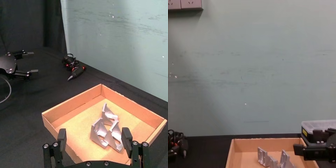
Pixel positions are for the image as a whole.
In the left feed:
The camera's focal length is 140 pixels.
How much farther the box seen at [74, 104] is than the spot at pixel [31, 142] from the camera: 8 cm.
From the viewpoint of this photo, the spot at pixel [26, 69] is 59 cm away.
Between the spot at pixel [107, 112] and the spot at pixel [29, 69], the more distant from the lens is the spot at pixel [29, 69].
In this image, the depth of the spot at pixel [69, 9] is roughly 101 cm.
From where the picture was taken, the spot at pixel [135, 81] is about 79 cm away.
By my estimate, the spot at pixel [49, 100] is 41 cm from the camera.
Going straight from the spot at pixel [135, 81] to the box seen at [74, 104] covers 53 cm.
The direct distance between the spot at pixel [107, 112] and the spot at pixel [29, 69] works out to 40 cm.
